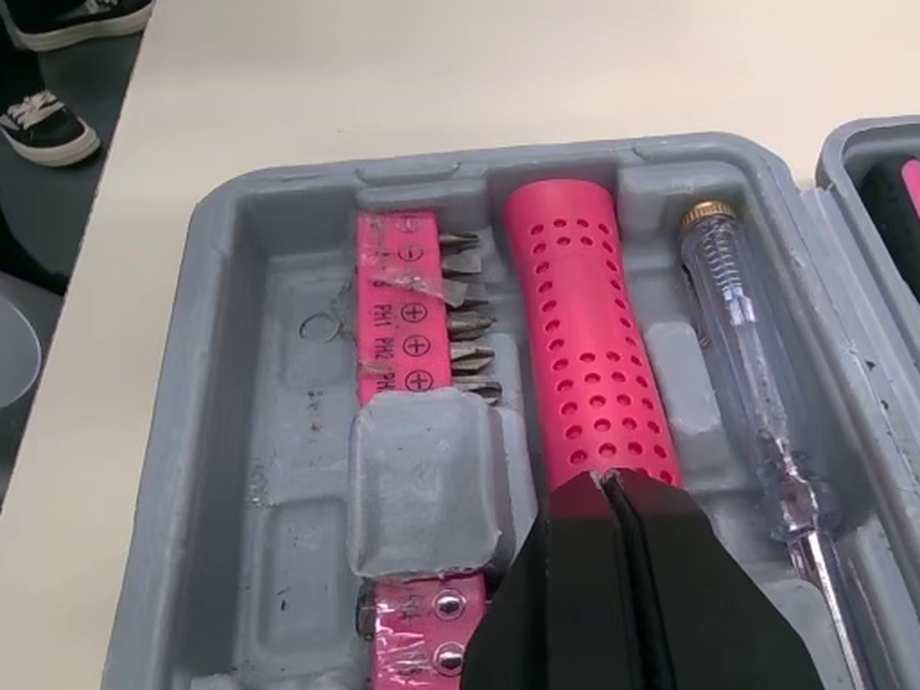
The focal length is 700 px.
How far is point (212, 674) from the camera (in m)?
0.101
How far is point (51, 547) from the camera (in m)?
0.124
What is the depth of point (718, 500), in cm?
11.9
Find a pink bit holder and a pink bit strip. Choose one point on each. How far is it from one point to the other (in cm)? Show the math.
Pink bit holder: at (598, 396), depth ≈ 11.6 cm
Pink bit strip: at (917, 183), depth ≈ 14.2 cm
Difference in the image plane ≈ 8.1 cm
Depth difference = 14.2 − 11.6 = 2.6 cm
Straight-line distance = √(difference in the image plane² + depth difference²) = √(8.1² + 2.6²) = 8.5 cm
